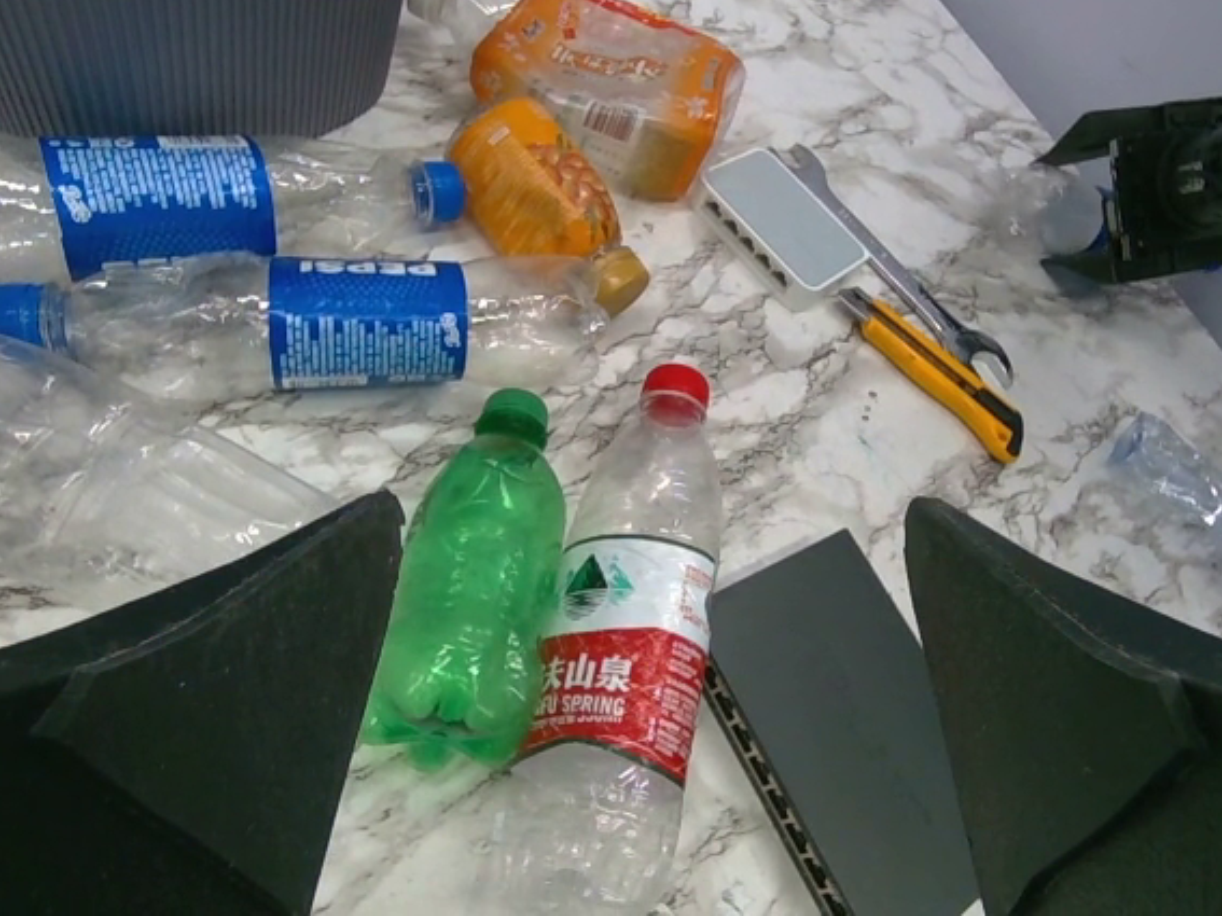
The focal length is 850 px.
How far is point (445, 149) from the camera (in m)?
0.432
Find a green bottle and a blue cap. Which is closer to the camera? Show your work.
Green bottle: pixel (455, 688), depth ≈ 26.9 cm
Blue cap: pixel (436, 182), depth ≈ 41.1 cm
Comparison: 26.9 < 41.1
Closer to the camera: green bottle
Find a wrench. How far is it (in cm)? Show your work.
Position in the image: (973, 345)
Endpoints: (781, 151), (1010, 385)
Apparent size = √((1010 - 781)² + (385 - 151)²) = 327 px
Actual size ≈ 22.3 cm
Distance from the camera = focal length × actual size / apparent size = 850 × 22.3 / 327 = 58.0 cm
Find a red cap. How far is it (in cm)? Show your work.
Position in the image: (679, 378)
Endpoints: (647, 375), (708, 390)
Apparent size = √((708 - 647)² + (390 - 375)²) = 63 px
Actual size ≈ 2.9 cm
Distance from the camera = focal length × actual size / apparent size = 850 × 2.9 / 63 = 39.1 cm
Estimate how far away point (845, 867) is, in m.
0.327
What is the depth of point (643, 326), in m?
0.462
